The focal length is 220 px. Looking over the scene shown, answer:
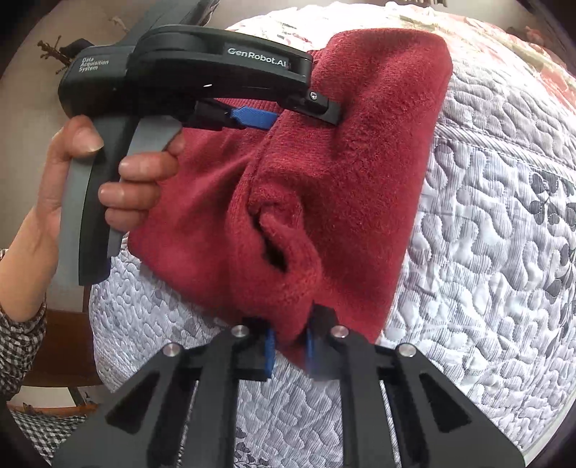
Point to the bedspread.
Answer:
(486, 234)

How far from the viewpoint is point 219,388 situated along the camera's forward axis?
0.169ft

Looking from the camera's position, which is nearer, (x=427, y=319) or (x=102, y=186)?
(x=102, y=186)

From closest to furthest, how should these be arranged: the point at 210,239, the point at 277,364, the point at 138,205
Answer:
the point at 138,205 < the point at 277,364 < the point at 210,239

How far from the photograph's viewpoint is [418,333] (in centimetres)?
13.4

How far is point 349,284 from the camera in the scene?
13.7cm

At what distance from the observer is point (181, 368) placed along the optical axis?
6.1cm

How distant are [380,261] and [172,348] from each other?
0.118 metres

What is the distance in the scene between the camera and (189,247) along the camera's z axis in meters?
0.222

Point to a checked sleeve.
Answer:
(22, 342)

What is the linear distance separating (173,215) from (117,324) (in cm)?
25.5

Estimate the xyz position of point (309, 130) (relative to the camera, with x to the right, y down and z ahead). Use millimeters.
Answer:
(13, -71, 135)

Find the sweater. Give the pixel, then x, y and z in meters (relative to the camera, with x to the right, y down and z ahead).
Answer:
(360, 173), at (0.044, -0.038, 0.126)

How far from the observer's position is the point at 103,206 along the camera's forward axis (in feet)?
0.285

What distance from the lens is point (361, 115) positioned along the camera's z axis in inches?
4.91

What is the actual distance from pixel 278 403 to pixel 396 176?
0.711 ft

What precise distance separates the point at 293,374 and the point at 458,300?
15.1 cm

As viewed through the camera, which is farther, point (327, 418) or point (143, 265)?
point (143, 265)

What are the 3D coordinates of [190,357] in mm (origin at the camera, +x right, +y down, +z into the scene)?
(-38, 47, 70)

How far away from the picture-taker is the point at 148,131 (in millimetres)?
86
